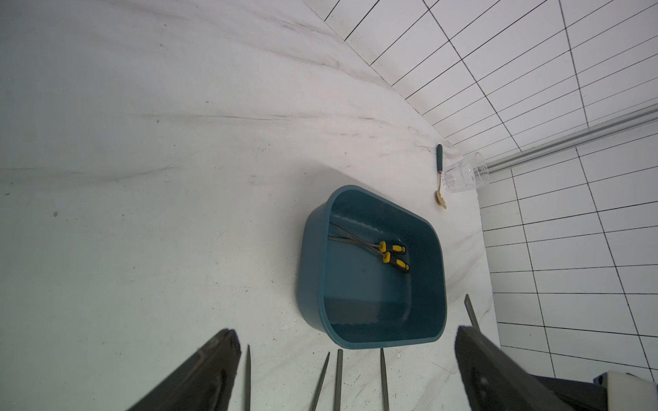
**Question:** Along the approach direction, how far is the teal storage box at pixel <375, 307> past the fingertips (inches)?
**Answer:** About 7.3 in

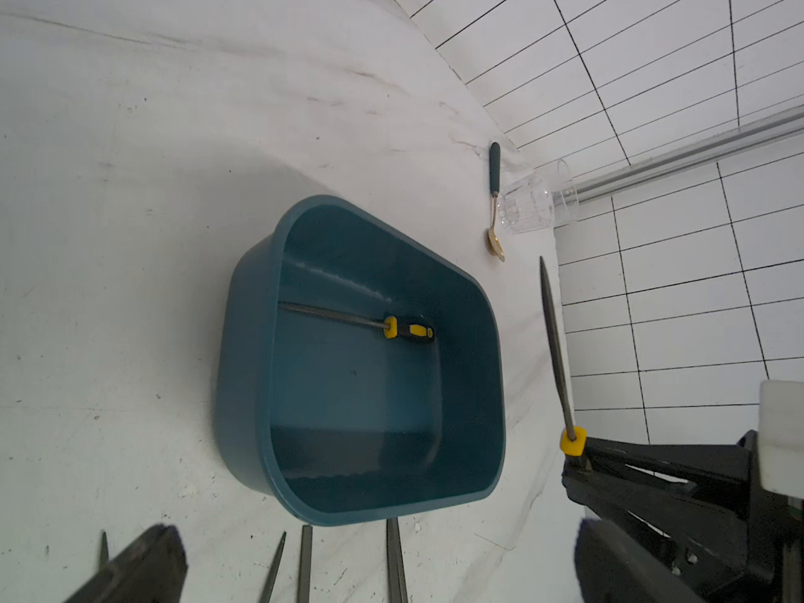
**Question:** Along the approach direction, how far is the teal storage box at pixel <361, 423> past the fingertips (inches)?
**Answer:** About 7.3 in

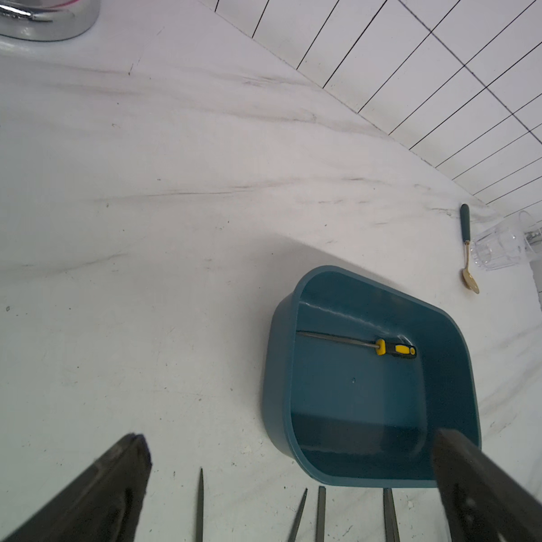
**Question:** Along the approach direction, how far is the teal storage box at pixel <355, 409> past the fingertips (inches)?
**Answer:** About 6.5 in

